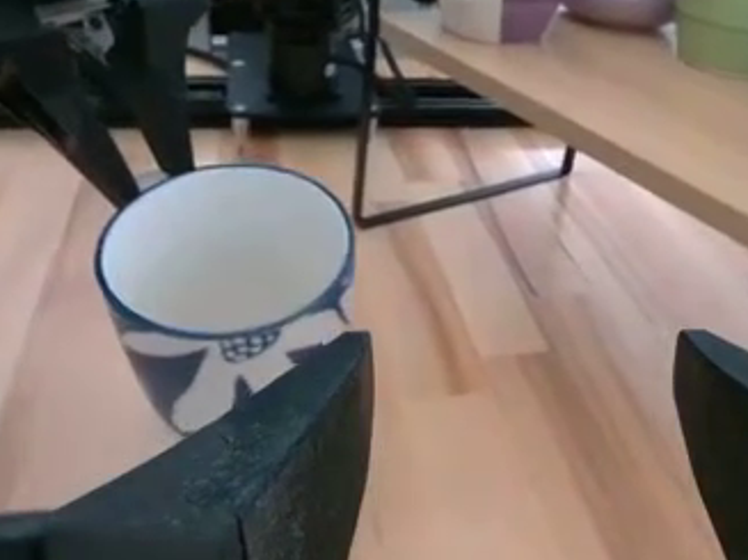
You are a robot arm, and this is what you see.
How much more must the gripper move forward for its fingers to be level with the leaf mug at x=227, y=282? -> 16.3 centimetres
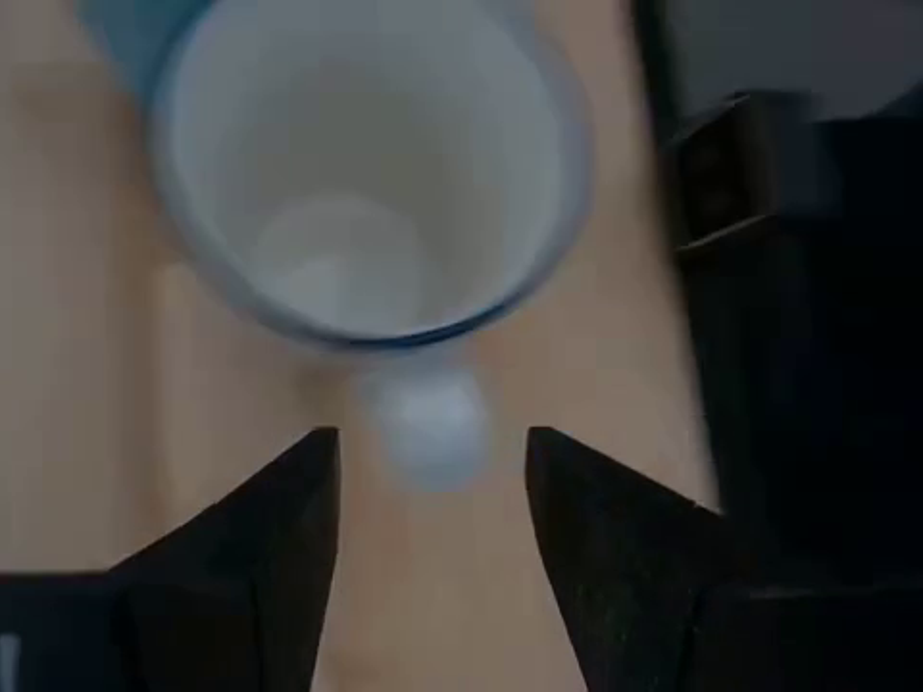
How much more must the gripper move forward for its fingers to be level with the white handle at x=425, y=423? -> 10.3 centimetres
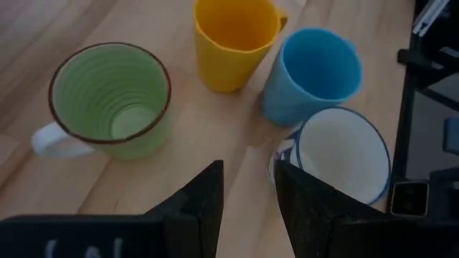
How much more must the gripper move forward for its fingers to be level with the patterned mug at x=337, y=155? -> 9.4 centimetres
